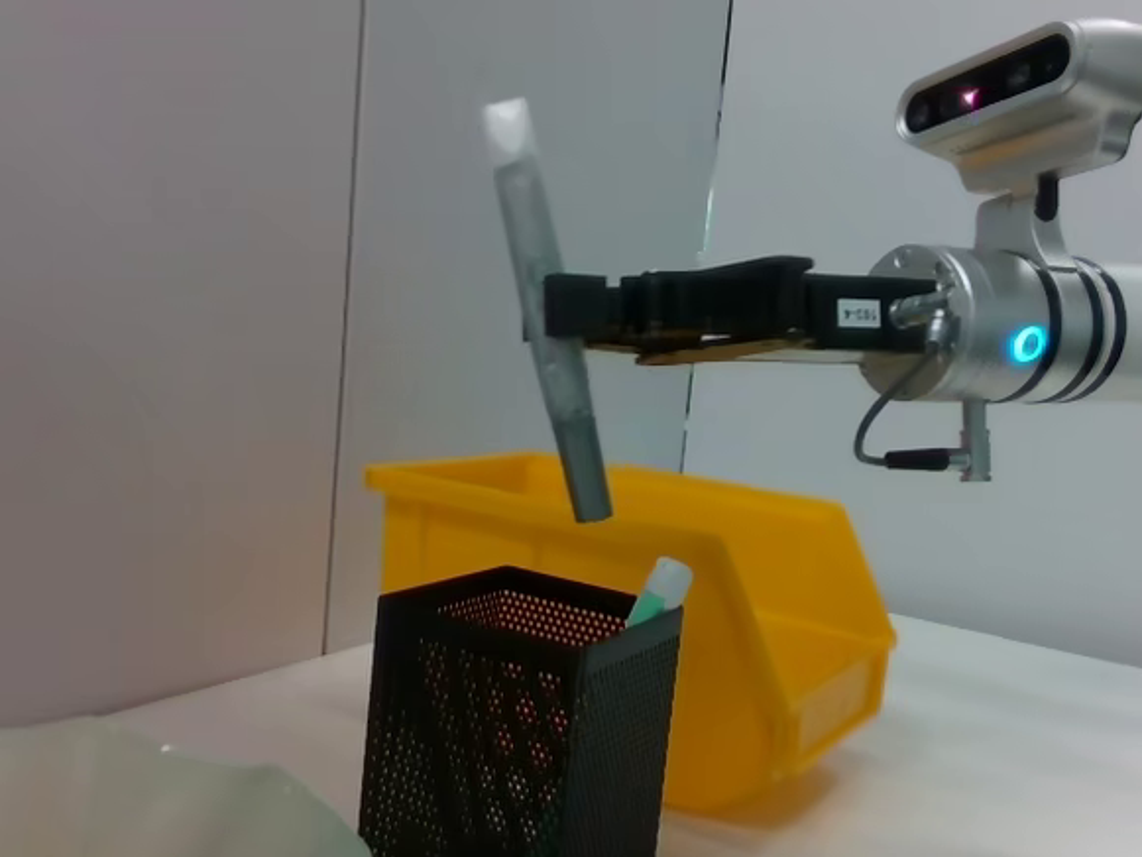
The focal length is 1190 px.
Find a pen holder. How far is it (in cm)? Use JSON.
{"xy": [521, 708], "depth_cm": 34.2}
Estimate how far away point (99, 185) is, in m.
0.508
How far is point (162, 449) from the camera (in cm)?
55.2
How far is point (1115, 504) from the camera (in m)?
0.858
